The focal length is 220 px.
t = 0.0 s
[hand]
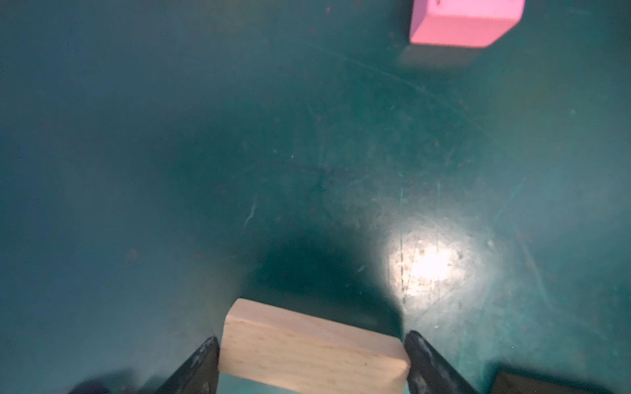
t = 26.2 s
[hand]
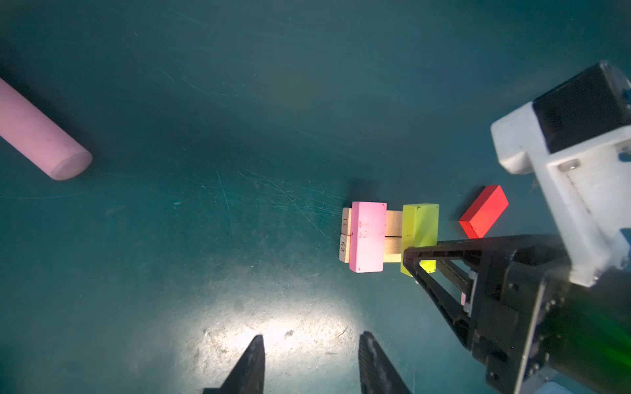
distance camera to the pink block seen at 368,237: 20.0 cm.
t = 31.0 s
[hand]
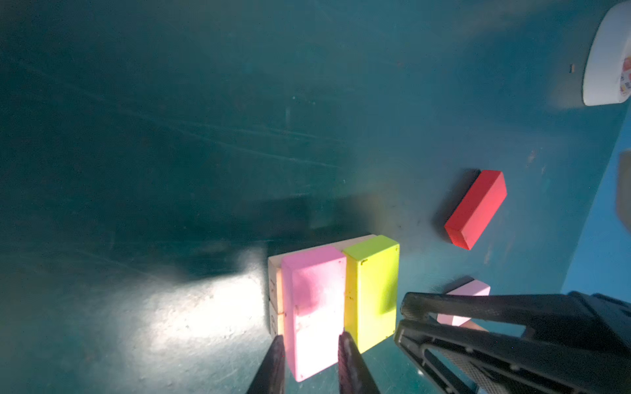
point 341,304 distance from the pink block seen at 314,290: 2.0 cm.
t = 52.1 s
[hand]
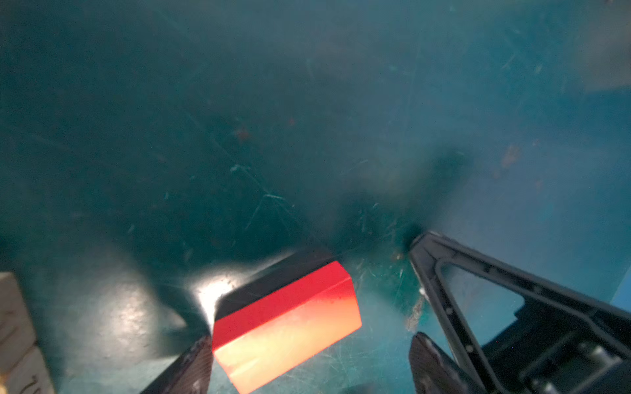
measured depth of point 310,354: 9.7 cm.
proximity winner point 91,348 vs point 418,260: Point 91,348.
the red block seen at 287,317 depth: 8.8 cm.
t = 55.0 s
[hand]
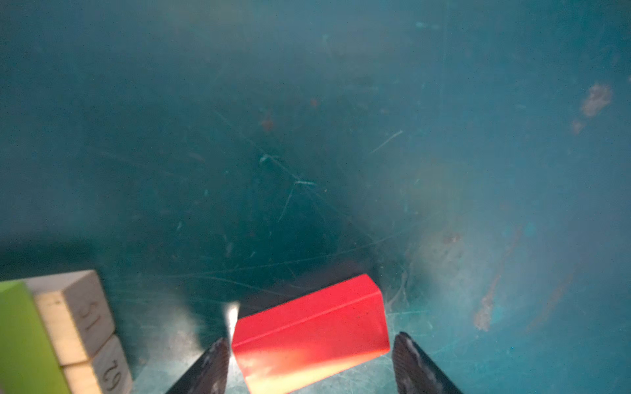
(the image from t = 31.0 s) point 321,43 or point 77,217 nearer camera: Point 77,217.
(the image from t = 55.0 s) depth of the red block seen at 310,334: 8.3 cm.
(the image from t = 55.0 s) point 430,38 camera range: 8.3 cm.
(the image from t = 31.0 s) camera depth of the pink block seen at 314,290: 10.4 cm.
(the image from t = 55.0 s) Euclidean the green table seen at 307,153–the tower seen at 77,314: 9.2 cm.
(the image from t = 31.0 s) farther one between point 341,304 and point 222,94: Point 341,304.
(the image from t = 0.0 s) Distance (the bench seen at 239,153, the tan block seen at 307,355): 7.7 cm.
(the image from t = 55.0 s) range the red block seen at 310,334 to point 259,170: 6.0 cm.
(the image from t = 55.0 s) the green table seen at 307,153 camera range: 8.4 cm.
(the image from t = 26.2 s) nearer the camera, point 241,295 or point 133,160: Point 133,160.
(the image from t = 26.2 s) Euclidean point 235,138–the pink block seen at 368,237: 14.2 cm.
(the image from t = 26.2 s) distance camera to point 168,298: 18.2 cm.
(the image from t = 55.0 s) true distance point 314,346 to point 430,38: 11.6 cm.
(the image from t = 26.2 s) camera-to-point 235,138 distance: 18.9 cm.
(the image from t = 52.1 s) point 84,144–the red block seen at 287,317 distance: 8.4 cm.
